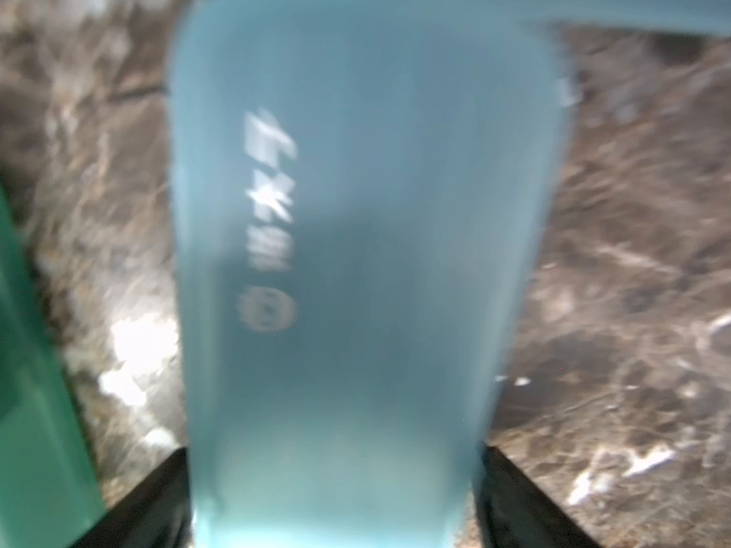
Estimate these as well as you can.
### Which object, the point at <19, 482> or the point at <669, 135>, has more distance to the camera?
point at <669, 135>

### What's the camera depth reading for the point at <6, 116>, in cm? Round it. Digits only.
6

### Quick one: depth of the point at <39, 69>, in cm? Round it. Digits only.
6

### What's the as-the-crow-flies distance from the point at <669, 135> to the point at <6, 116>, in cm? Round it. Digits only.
16

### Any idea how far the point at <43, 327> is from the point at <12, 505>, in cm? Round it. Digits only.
4

